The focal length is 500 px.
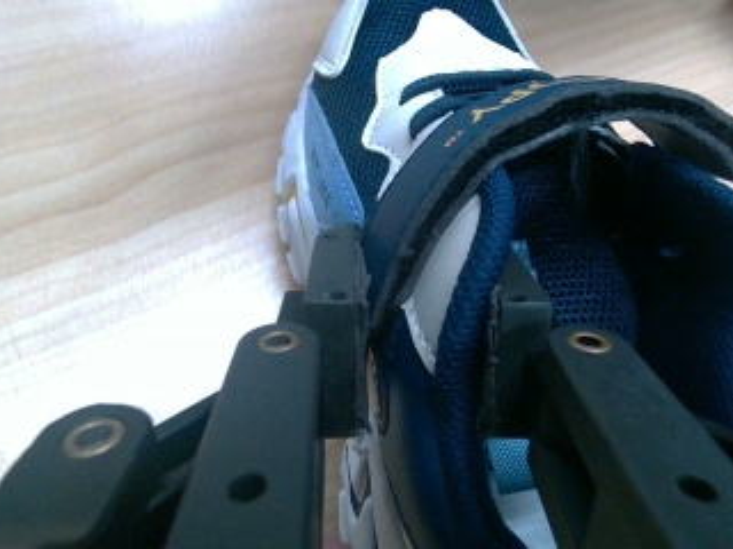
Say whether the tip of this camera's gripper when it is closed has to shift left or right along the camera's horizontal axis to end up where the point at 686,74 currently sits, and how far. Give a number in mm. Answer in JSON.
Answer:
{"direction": "right", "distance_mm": 163}

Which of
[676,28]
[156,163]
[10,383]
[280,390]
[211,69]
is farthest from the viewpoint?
[676,28]

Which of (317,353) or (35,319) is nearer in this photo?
(317,353)

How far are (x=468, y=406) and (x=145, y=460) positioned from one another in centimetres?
4.8

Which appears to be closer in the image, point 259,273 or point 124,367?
point 124,367

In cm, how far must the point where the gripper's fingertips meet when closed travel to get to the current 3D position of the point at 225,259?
8.4

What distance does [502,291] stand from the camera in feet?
0.26

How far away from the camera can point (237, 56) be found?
20.5cm

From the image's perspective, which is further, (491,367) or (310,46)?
(310,46)

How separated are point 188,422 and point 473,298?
0.155 feet

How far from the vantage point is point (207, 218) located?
0.572 ft

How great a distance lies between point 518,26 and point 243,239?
18.4 centimetres

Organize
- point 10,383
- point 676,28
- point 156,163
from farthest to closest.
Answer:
point 676,28 > point 156,163 > point 10,383

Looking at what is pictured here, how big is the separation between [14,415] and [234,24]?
0.555 feet

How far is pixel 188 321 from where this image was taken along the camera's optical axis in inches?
6.26

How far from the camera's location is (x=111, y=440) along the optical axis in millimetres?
59

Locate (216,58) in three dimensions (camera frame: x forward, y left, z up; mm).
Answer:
(202, 61, 89)

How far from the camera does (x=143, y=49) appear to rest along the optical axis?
0.20 meters

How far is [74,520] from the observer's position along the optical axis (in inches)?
1.94

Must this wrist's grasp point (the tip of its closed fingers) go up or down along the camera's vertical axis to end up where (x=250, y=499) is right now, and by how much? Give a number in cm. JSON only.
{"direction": "down", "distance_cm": 1.8}

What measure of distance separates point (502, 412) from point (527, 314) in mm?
17

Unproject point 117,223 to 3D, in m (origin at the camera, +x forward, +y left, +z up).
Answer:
(0.167, 0.083, 0.017)

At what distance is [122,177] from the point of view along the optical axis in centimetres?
17.4

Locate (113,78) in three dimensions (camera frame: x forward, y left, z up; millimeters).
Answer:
(188, 96, 75)

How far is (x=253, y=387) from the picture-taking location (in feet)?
0.21

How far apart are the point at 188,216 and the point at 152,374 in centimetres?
5.5

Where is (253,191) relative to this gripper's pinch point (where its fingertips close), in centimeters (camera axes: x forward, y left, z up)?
(7.0, 5.4, 3.7)
